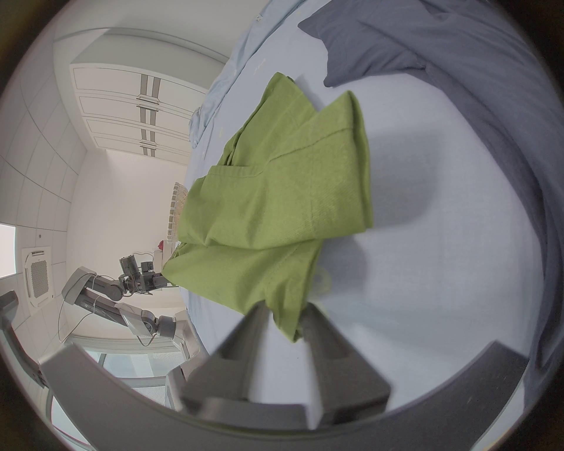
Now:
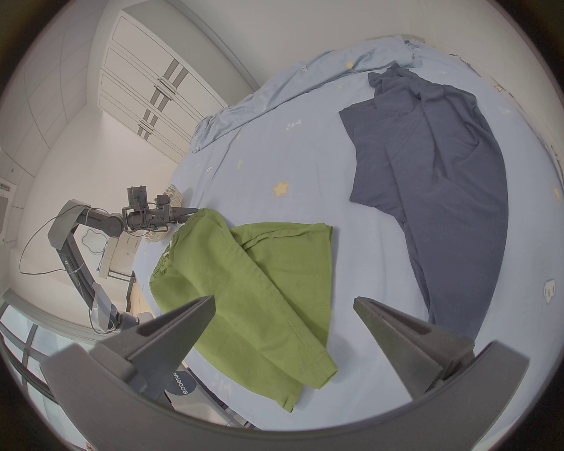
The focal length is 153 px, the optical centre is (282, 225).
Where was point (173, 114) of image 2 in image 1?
[166, 122]
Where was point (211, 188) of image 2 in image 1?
[205, 169]
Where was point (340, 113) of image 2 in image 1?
[299, 25]
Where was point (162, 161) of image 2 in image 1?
[176, 169]
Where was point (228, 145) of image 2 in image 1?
[213, 123]
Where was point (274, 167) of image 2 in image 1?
[245, 113]
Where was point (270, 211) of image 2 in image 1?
hidden
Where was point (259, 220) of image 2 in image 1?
hidden
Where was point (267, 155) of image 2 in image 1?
[239, 108]
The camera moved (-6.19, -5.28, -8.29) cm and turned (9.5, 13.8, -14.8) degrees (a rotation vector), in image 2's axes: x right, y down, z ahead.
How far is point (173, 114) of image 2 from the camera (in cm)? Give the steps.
Match in image 1: (166, 122)
Lens distortion: too large to triangulate
Depth by eye ≈ 115.6 cm
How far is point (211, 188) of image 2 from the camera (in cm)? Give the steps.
Match in image 1: (205, 169)
Lens distortion: too large to triangulate
Depth by eye ≈ 48.0 cm
